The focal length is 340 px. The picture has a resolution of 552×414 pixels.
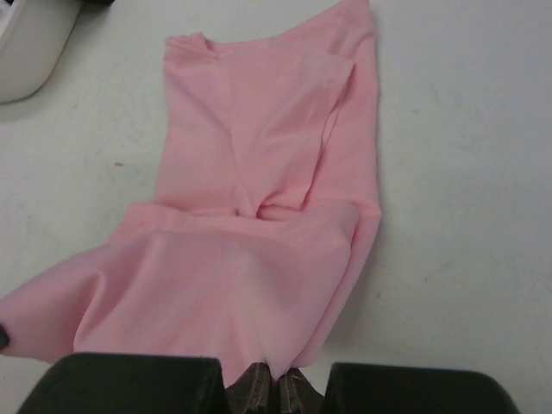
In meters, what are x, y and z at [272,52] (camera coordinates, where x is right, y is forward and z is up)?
(-0.002, 0.265, 0.121)

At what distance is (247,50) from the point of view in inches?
10.68

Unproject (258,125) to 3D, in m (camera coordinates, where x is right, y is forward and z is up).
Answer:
(-0.012, 0.260, 0.062)

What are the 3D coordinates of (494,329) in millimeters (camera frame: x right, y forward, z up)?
(148, 226, -83)

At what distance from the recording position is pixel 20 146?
0.34 metres

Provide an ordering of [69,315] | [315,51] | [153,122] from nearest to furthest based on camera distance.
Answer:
1. [69,315]
2. [315,51]
3. [153,122]

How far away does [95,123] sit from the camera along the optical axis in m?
0.32

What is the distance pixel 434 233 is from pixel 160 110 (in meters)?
0.24

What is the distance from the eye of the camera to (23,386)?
33.5cm

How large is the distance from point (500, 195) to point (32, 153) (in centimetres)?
41.5

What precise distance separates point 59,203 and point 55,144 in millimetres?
58

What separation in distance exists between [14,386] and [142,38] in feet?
1.20

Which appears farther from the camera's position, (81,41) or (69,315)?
(81,41)

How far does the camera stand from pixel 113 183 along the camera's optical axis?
1.021ft

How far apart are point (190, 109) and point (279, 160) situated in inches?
3.80

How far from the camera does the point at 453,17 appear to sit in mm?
235

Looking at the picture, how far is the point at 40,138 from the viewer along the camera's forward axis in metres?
0.34

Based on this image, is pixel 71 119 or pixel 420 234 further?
pixel 71 119

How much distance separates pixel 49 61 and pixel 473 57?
380 mm

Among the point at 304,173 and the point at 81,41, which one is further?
the point at 81,41

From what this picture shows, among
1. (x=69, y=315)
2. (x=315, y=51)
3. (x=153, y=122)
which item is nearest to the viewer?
(x=69, y=315)

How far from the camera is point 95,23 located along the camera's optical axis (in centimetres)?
32.1

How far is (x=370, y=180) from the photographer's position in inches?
9.39
